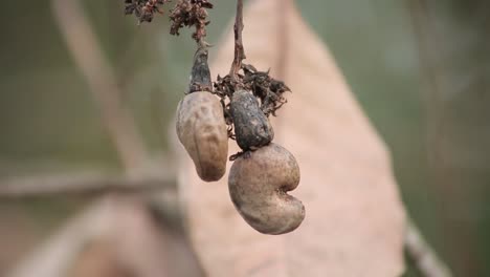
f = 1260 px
<question>Nearer to camera: the spot at pixel <332, 229>, or the tan cashew nut located at <267, 190>?</question>
<answer>Going with the tan cashew nut located at <267, 190>.</answer>
<question>the spot at pixel <310, 170> vs the spot at pixel <213, 120>, which is further away</question>
<answer>The spot at pixel <310, 170> is farther.</answer>
<question>What depth does the camera see the spot at pixel <198, 20> at (cm)? Roughly is fine.</question>
<answer>The camera is 43 cm from the spot at pixel <198, 20>.</answer>
<question>From the tan cashew nut located at <267, 190>, how far is the spot at pixel <310, 170> (cm)? Roughly is fine.</question>
<answer>Best guess: 18 cm.</answer>
